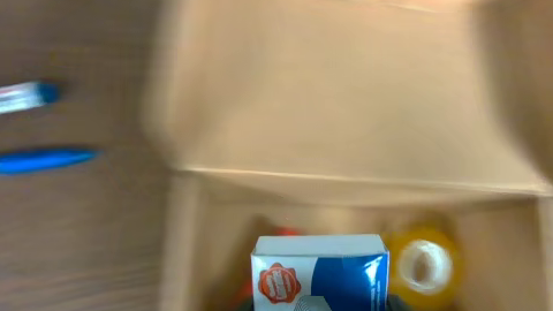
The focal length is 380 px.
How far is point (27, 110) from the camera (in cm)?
25.1
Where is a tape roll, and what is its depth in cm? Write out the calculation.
Position in the image: (425, 268)
Edges: (421, 228), (429, 308)
Span in the image = √((429 - 421)² + (308 - 228)²) = 80 px
True span ≈ 5.6 cm
Depth = focal length × true span / span in the image = 380 × 5.6 / 80 = 26.6 cm
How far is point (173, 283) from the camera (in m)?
0.251
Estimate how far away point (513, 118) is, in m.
0.212
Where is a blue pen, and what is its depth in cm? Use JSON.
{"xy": [21, 162], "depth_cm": 23.7}
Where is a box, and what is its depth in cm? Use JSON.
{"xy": [320, 273], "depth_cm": 8.1}
